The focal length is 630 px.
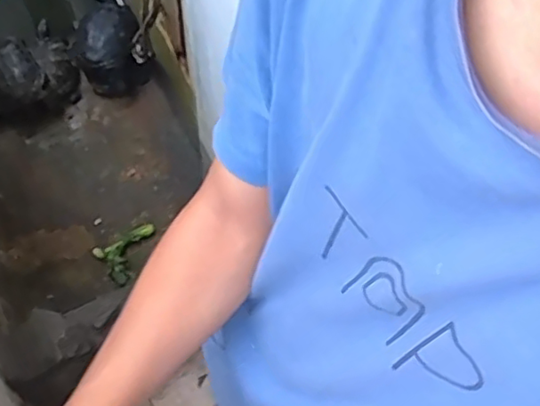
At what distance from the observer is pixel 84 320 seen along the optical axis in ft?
3.849

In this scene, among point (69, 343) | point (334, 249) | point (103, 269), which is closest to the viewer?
point (334, 249)

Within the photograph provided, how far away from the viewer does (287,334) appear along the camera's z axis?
0.414 meters

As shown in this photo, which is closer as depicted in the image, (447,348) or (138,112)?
(447,348)

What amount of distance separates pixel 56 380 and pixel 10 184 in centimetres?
75.3

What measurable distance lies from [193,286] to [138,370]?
0.071 m

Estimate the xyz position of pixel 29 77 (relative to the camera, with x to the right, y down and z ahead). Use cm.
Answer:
(-66.3, -34.7, 171.1)

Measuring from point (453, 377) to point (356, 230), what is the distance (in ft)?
0.249

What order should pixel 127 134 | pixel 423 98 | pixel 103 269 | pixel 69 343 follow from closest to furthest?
1. pixel 423 98
2. pixel 69 343
3. pixel 103 269
4. pixel 127 134

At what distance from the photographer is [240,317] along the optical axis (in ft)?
1.529

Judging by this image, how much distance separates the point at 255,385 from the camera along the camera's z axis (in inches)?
18.83

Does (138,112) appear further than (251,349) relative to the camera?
Yes

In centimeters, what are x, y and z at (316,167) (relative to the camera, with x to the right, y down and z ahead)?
(2.2, -1.6, 29.6)

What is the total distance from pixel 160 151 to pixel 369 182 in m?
1.559

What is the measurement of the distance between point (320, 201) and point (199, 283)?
0.153 meters

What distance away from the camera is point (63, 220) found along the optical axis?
1664 mm

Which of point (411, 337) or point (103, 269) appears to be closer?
point (411, 337)

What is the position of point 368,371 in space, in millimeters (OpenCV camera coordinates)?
(53, 91, 342)

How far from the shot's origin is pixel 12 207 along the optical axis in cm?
165.5

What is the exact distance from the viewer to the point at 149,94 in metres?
1.828

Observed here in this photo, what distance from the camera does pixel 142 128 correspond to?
1.794 metres

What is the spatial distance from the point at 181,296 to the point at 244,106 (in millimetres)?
148

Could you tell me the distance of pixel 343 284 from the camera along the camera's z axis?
1.063ft
